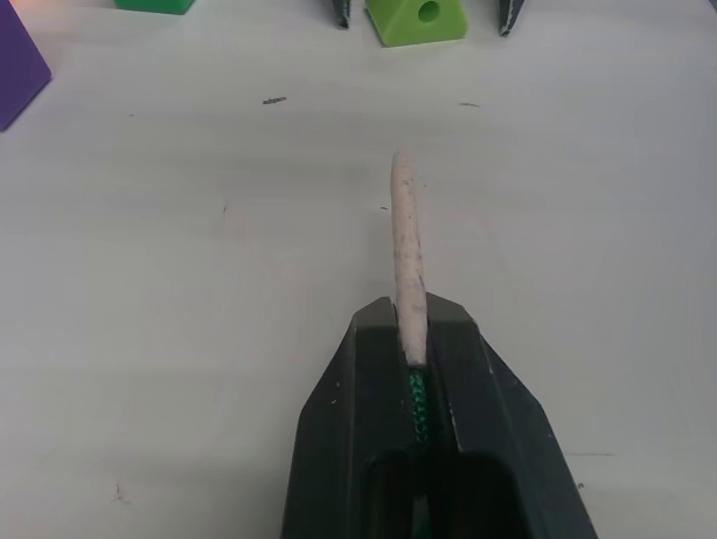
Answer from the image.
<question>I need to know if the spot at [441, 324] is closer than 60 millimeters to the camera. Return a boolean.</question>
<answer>false</answer>
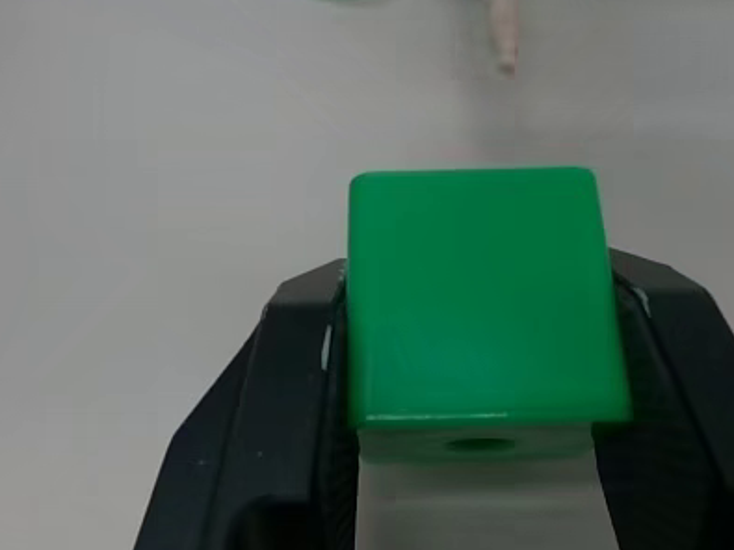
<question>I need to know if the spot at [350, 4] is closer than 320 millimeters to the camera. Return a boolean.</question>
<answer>true</answer>
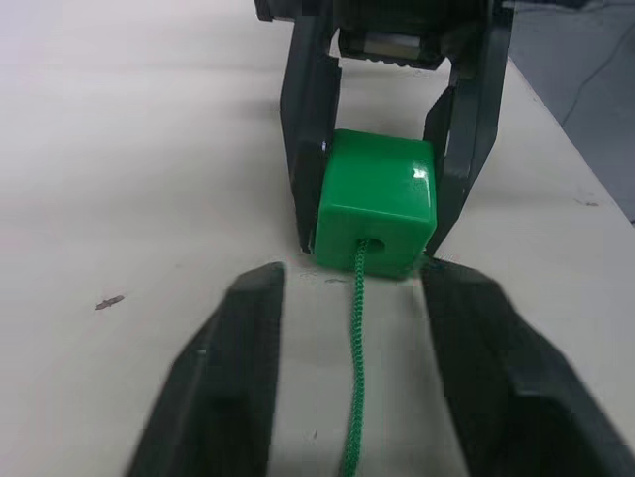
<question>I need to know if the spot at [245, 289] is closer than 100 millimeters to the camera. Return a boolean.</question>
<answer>true</answer>
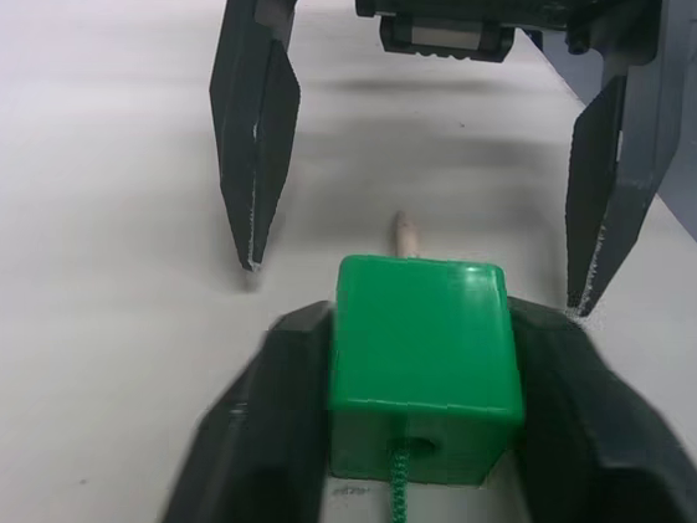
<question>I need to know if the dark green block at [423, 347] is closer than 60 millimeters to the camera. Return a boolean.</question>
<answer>false</answer>
